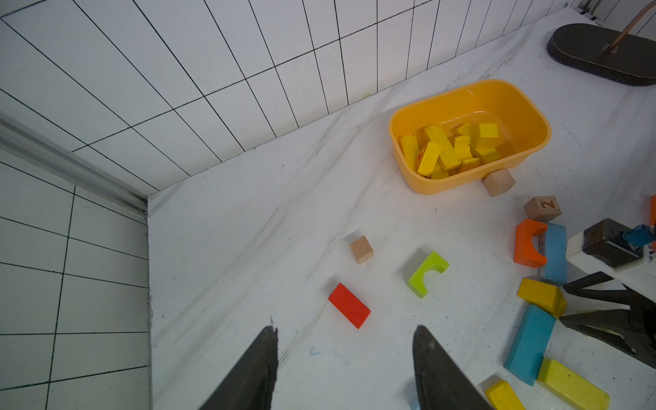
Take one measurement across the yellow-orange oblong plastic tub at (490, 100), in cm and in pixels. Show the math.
Real size ≈ 25.6 cm
Edges: (395, 158), (538, 109)
Apparent size = √((538 − 395)² + (158 − 109)²) = 151 px
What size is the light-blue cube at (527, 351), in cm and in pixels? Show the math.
Real size ≈ 9.0 cm
Edges: (517, 377), (544, 311)
Apparent size = √((544 − 517)² + (377 − 311)²) = 71 px
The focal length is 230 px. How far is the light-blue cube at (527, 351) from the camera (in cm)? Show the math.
Depth = focal length × real size ÷ apparent size = 230 × 9.0 ÷ 71 = 29.2 cm
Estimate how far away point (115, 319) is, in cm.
38.1
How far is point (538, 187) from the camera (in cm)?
39.9
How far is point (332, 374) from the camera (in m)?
0.325
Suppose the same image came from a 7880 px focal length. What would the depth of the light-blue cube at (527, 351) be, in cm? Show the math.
Depth = focal length × real size ÷ apparent size = 7880 × 9.0 ÷ 71 = 998.9 cm
